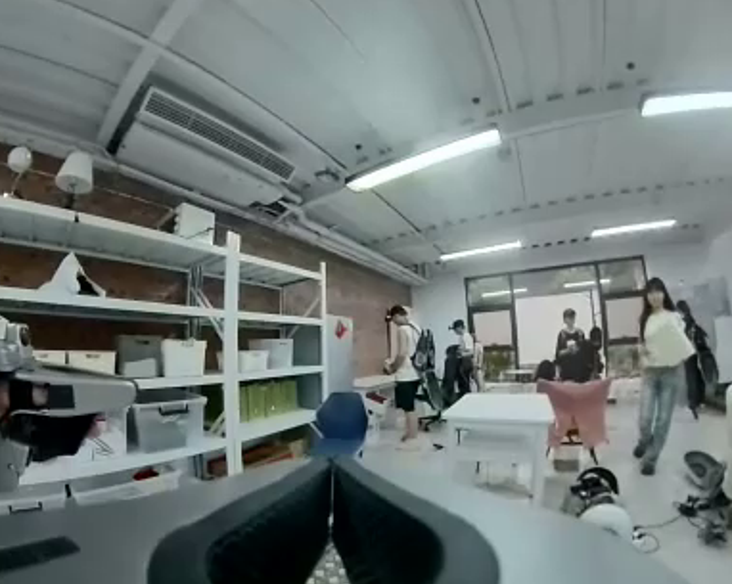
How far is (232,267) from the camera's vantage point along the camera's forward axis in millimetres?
1792

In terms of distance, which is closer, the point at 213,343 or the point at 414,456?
the point at 213,343

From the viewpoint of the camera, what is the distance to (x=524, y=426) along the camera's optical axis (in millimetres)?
1309

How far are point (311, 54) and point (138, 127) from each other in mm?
1157

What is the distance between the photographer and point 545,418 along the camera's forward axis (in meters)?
1.291

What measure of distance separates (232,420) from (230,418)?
2.1cm

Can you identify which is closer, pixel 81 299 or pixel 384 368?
pixel 81 299

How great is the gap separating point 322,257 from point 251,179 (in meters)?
1.704

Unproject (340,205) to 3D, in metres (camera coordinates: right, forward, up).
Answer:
(-0.301, 3.440, 1.051)

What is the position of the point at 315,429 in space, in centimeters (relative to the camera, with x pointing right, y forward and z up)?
(-45.0, 243.3, -126.6)

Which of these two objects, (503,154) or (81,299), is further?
(503,154)

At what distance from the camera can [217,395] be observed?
6.373ft

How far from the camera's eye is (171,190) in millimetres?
1994

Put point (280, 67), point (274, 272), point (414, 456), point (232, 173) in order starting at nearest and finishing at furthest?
point (280, 67), point (232, 173), point (274, 272), point (414, 456)

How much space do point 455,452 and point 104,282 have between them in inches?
100.10

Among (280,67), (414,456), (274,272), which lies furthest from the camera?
(414,456)

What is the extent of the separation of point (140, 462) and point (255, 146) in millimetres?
2180

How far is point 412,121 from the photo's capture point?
2133mm

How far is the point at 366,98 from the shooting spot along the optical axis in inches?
73.99

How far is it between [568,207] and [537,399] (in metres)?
2.709

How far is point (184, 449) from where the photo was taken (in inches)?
51.58

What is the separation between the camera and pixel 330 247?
3.669 m

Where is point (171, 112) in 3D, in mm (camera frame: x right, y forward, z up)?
(-1185, 1434, 1170)
